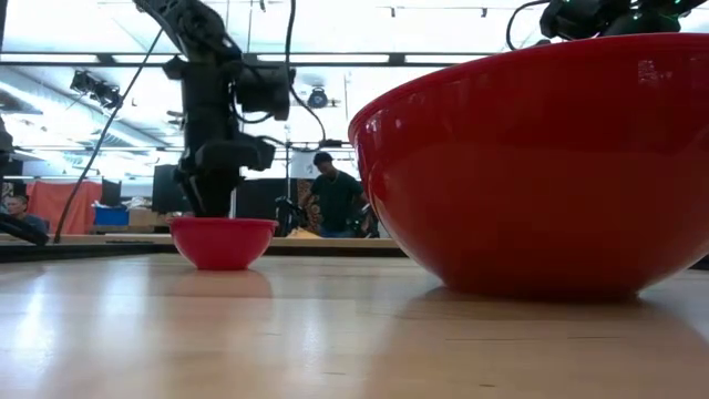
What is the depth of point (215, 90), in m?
0.436
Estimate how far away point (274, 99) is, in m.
0.458
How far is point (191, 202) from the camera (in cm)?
45.6
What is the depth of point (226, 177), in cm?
41.1
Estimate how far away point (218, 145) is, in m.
0.369
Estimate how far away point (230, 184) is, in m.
0.428
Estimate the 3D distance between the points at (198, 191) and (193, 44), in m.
0.176
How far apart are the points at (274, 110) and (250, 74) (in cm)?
5.1
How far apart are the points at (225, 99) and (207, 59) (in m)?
0.064
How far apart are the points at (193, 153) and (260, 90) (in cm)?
11.2
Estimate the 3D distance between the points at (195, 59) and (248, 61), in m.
0.067
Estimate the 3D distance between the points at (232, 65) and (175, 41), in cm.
7.9
